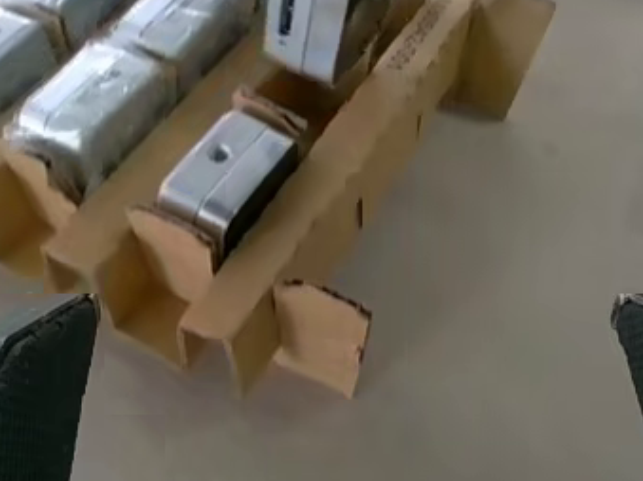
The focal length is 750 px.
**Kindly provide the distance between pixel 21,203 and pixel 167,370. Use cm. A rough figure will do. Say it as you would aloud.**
seven centimetres

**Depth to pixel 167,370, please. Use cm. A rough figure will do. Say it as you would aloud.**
nineteen centimetres

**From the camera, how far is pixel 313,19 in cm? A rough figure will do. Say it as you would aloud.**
twenty centimetres

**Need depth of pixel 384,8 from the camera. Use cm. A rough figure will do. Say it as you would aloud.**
twenty-two centimetres

